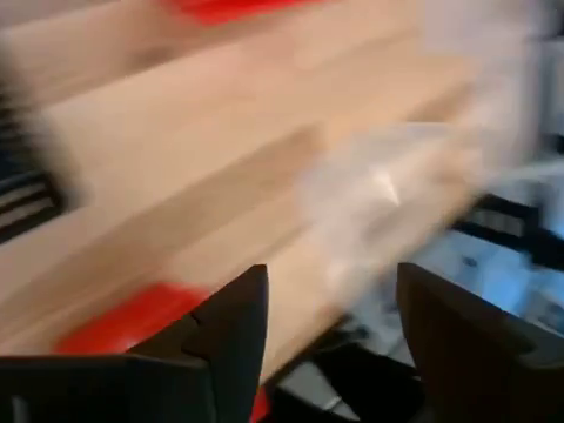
[INFO] the spot at pixel <241, 88> depth estimate: 12.1 in
[INFO] foreground pick, the spot at pixel <55, 62> vs the spot at pixel <324, 19>: the spot at pixel <55, 62>
[INFO] depth of the spot at pixel <42, 255>: 10.2 in
[INFO] the spot at pixel <266, 29> z distance from camera: 12.0 in
